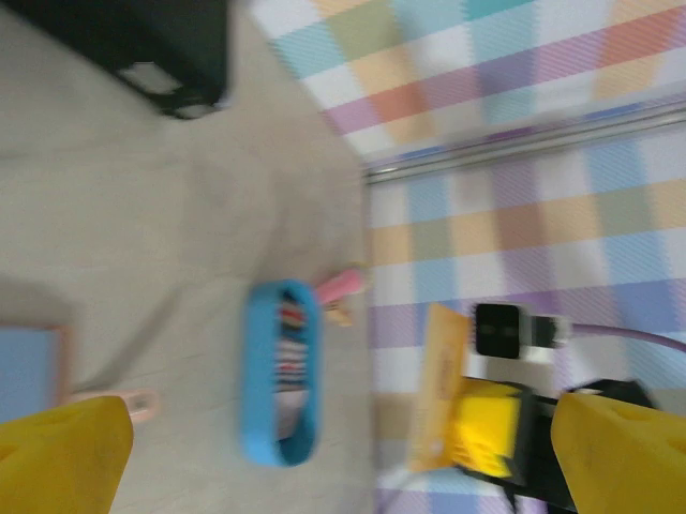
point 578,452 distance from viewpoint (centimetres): 8.4
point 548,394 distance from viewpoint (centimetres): 29.7
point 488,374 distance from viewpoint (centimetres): 32.3
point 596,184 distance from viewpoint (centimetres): 78.7
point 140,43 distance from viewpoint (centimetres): 27.8
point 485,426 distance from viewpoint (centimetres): 23.8
